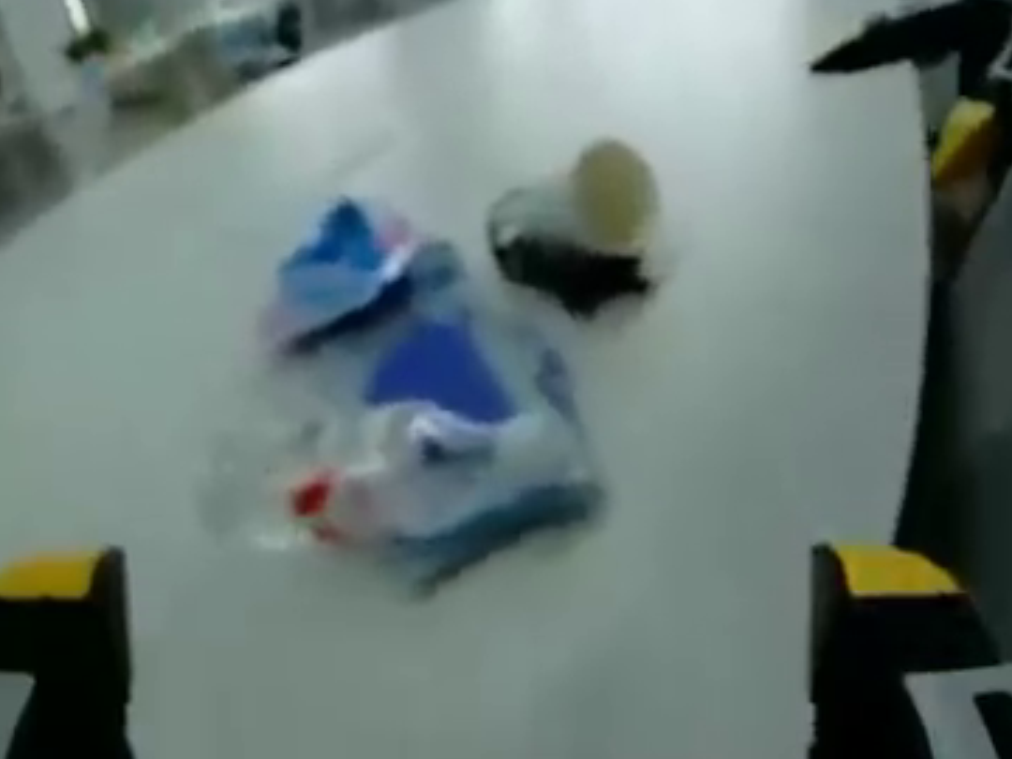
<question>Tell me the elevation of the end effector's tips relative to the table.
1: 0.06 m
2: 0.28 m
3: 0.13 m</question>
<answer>3</answer>
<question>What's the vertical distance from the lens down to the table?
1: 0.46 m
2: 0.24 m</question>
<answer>2</answer>
